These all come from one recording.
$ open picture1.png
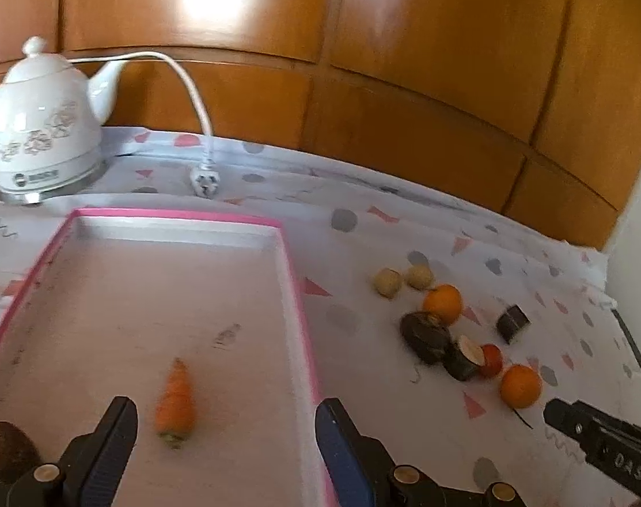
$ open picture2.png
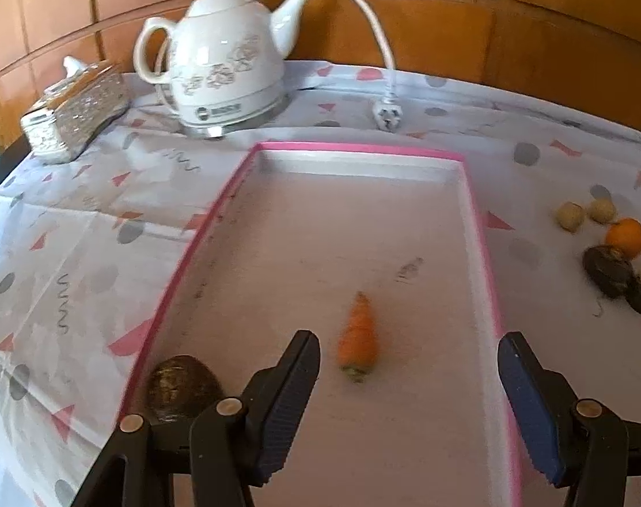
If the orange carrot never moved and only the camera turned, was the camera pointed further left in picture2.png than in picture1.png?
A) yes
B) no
A
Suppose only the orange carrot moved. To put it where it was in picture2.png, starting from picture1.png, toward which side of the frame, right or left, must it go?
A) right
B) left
A
